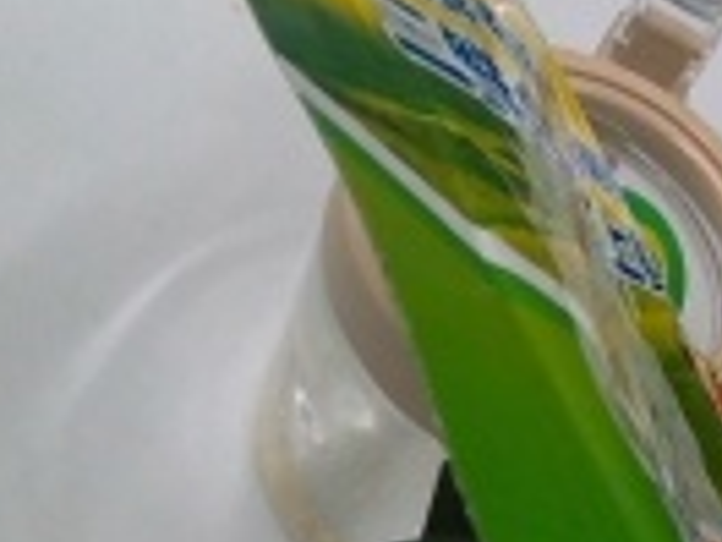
What's the range from the camera to point x=30, y=457 (cm)? Return JSON.
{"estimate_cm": 25.4}
How far does point x=13, y=314 lie from the point of view of this shot (cm)? Return JSON.
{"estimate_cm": 27.0}
Ranking point x=134, y=52 and the pouch located at x=538, y=407 by distance from the camera, which comes out farther? Return JSON.
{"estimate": "point x=134, y=52"}
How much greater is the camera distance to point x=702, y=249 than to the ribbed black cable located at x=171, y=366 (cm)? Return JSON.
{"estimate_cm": null}
